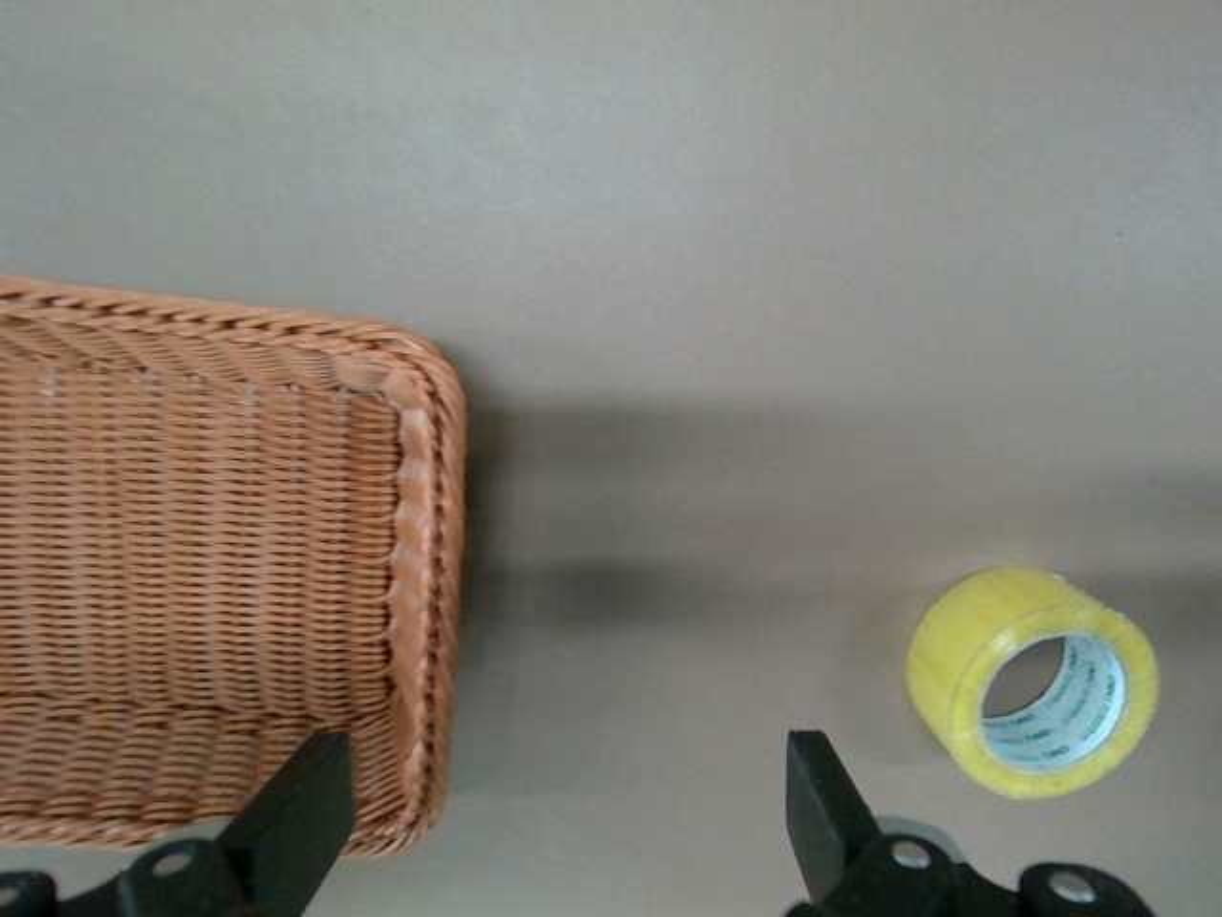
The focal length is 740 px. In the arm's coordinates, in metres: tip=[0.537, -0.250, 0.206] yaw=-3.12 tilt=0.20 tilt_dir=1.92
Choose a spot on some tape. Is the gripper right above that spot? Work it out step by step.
Tape: at (1033, 681)
Spot straight below the gripper: (567, 478)
Gap right in the picture: about 0.258 m
Gap up in the picture: about -0.131 m
Picture right, in the arm's axes = (cos(yaw), sin(yaw)) = (cos(-3.12), sin(-3.12)) = (-1.000, -0.022)
Picture up, in the arm's axes = (-sin(yaw), cos(yaw)) = (0.022, -1.000)
Move = gap right * picture right + gap up * picture up = 0.258 * (-1.000, -0.022) + (-0.131) * (0.022, -1.000) = (-0.261, 0.125) m
New position = tip + move = (0.537, -0.250) + (-0.261, 0.125) = (0.276, -0.125) m
Length of the move = sqrt((-0.261)^2 + 0.125^2) = 0.289 m
Lined up (within 0.02 m)? 0.289 >= 0.02, so no
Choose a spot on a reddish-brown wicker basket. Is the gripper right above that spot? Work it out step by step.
Reddish-brown wicker basket: at (210, 575)
Spot straight below the gripper: (567, 478)
Gap right in the picture: about -0.173 m
Gap up in the picture: about -0.040 m
Picture right, in the arm's axes = (cos(yaw), sin(yaw)) = (cos(-3.12), sin(-3.12)) = (-1.000, -0.022)
Picture up, in the arm's axes = (-sin(yaw), cos(yaw)) = (0.022, -1.000)
Move = gap right * picture right + gap up * picture up = -0.173 * (-1.000, -0.022) + (-0.040) * (0.022, -1.000) = (0.172, 0.044) m
New position = tip + move = (0.537, -0.250) + (0.172, 0.044) = (0.709, -0.206) m
Length of the move = sqrt(0.172^2 + 0.044^2) = 0.178 m
Lined up (within 0.02 m)? 0.178 >= 0.02, so no
